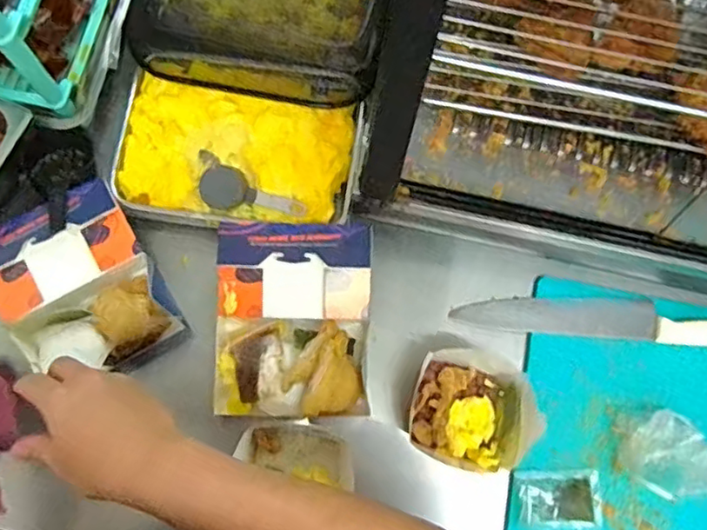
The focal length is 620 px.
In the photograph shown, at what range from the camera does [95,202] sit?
71.7 centimetres

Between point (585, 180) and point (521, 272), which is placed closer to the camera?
point (585, 180)

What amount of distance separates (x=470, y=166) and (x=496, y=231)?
0.271ft

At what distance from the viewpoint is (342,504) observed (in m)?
0.435

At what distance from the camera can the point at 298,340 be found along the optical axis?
28.32 inches

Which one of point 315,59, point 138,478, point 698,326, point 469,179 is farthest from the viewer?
point 315,59

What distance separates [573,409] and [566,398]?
1.5 cm

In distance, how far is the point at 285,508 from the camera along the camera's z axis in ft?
1.417

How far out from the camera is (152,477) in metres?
0.445

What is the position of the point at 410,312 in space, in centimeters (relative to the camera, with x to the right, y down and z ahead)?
(7.6, 6.3, 82.7)

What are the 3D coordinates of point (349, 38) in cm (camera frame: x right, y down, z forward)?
(-0.6, -31.0, 85.0)

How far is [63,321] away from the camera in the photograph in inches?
27.88

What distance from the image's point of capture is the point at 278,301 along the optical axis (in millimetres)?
703

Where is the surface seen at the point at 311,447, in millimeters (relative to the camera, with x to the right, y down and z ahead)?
(-47, 205, 691)

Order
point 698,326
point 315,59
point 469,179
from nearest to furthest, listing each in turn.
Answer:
point 469,179 < point 698,326 < point 315,59

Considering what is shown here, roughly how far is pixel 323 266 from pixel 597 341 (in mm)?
342

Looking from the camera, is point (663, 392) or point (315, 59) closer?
point (663, 392)

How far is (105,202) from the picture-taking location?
0.720m

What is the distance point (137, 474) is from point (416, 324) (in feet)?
1.504

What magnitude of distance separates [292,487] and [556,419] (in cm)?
41.0

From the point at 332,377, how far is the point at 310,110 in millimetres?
335

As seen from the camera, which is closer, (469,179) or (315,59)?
(469,179)

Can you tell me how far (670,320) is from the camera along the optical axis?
0.761m
